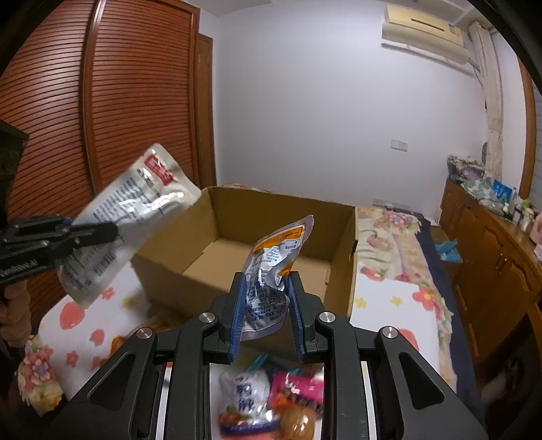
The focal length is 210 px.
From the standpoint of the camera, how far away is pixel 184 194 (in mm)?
195

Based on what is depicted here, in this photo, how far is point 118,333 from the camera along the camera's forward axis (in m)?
0.239

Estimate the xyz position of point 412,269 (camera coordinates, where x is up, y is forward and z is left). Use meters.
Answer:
(-0.202, 0.741, -0.652)

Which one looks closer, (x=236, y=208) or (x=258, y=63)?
(x=236, y=208)

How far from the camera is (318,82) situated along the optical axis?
1555 mm

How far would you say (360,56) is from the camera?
1276 mm

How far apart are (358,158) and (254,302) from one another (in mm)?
1990

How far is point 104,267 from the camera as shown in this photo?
13.9 centimetres

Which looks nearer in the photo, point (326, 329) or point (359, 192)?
point (326, 329)

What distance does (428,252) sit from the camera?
2.761 ft

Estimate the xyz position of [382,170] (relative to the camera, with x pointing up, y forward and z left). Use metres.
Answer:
(0.513, 1.711, -1.111)

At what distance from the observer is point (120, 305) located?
289 mm

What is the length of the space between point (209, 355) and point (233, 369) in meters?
0.206

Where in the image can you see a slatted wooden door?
(102, 102)

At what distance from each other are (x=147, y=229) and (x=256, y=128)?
2.088 meters

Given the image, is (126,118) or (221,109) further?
(221,109)

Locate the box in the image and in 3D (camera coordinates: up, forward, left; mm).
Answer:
[231, 261], at (-74, 408, 67)

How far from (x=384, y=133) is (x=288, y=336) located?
1963 millimetres

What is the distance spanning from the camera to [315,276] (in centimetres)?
36.3
